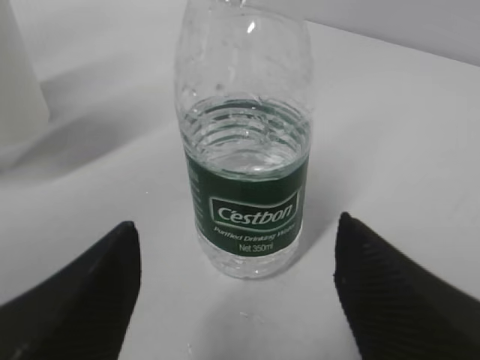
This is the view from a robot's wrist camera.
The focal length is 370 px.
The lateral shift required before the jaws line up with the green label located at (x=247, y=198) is 0.5 cm right.
